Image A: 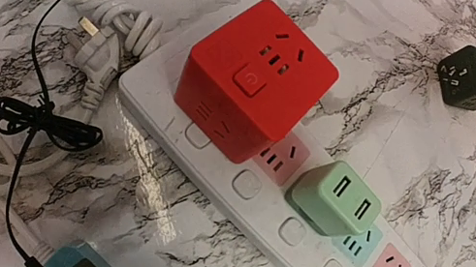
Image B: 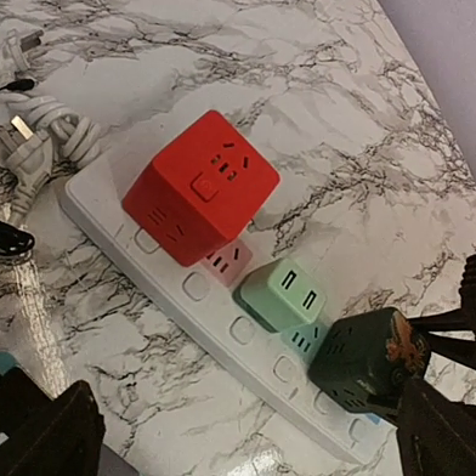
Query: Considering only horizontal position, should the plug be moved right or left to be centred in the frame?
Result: Right.
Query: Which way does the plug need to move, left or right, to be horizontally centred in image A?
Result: Left.
